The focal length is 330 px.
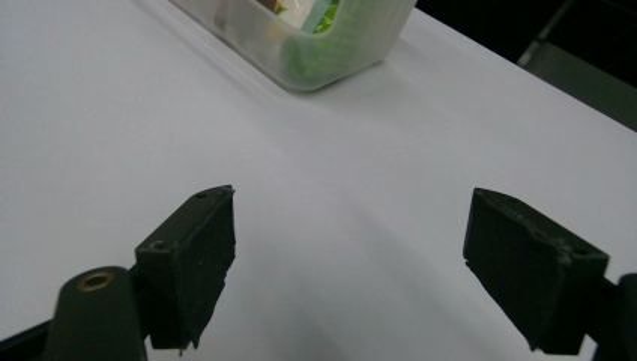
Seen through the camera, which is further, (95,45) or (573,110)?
(573,110)

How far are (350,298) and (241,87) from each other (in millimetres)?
164

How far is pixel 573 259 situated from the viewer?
0.213 ft

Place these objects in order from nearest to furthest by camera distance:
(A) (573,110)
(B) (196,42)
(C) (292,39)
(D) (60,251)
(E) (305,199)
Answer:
(D) (60,251) < (E) (305,199) < (C) (292,39) < (B) (196,42) < (A) (573,110)

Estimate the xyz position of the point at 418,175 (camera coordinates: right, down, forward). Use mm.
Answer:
(68, -4, 220)

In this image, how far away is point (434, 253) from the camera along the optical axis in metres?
0.182

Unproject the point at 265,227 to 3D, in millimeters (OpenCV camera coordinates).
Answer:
(-27, 24, 169)

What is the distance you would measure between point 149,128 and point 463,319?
202 mm

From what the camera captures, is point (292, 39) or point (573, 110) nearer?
point (292, 39)

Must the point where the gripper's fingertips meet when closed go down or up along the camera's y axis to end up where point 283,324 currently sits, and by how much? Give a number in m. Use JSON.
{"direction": "down", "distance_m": 0.055}

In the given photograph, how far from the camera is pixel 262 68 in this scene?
25.7 centimetres

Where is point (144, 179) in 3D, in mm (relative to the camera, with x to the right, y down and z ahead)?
(-91, 0, 171)

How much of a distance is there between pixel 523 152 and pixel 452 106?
0.227 ft

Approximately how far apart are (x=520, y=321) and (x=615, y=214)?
24.0 cm

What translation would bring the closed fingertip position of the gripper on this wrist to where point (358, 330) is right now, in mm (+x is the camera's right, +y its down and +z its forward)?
(9, 60, 33)

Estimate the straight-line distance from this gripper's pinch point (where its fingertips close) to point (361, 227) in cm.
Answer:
7.4

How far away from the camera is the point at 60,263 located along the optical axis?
13.6cm

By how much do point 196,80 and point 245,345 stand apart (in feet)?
0.586

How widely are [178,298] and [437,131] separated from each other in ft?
0.776

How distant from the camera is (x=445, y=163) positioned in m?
0.236

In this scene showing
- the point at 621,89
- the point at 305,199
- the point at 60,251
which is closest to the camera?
the point at 60,251

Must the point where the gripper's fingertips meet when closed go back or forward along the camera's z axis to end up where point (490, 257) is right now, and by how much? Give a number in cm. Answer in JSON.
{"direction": "back", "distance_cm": 2.4}

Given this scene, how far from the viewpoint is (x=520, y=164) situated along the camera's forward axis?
255mm

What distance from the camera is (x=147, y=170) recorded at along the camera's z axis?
17.5 centimetres

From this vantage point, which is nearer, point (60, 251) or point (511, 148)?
point (60, 251)

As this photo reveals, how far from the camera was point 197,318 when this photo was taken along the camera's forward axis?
2.86 inches

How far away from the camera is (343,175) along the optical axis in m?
0.205
